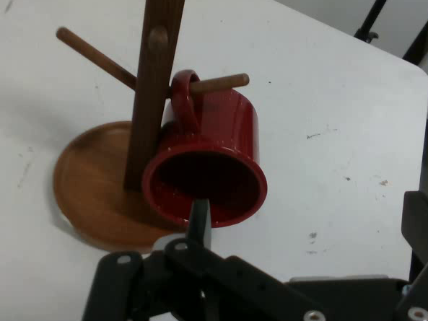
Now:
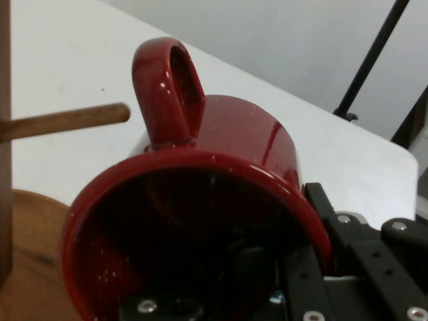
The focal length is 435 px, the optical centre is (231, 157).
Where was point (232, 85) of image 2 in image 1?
[270, 18]
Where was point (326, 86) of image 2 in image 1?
[347, 3]
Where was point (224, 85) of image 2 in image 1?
[264, 18]
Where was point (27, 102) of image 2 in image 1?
[116, 48]
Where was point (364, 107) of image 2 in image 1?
[383, 21]
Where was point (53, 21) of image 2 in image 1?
out of view
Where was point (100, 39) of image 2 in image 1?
out of view
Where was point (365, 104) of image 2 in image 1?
[384, 19]
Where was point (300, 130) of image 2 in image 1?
[331, 56]
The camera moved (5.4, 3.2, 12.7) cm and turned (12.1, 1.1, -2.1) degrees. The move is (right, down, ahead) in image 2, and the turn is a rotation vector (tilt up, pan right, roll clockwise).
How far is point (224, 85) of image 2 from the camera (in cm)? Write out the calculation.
Match in image 1: (264, 18)
Lens distortion: small
Corrected for the turn = (264, 18) rotated by (-12.1, -1.1, 2.1) degrees = (258, 115)
Parallax in x = 258 - 224 = 34 px
Pixels from centre = 258 - 231 = 27 px
Depth = (focal length * move right - pixels from centre * move ahead) / parallax = (435 * 5.4 - 27 * 12.7) / 34 = (2349 - 342.9) / 34 = 2006.1 / 34 = 59.0 cm
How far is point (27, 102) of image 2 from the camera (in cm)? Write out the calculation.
Match in image 1: (116, 48)
Lens distortion: small
Corrected for the turn = (116, 48) rotated by (-12.1, -1.1, 2.1) degrees = (113, 138)
Parallax in x = 113 - 27 = 86 px
Pixels from centre = 113 - 231 = -118 px
Depth = (focal length * move right - pixels from centre * move ahead) / parallax = (435 * 5.4 - (-118) * 12.7) / 86 = (2349 - (-1498.6)) / 86 = 3847.6 / 86 = 44.7 cm
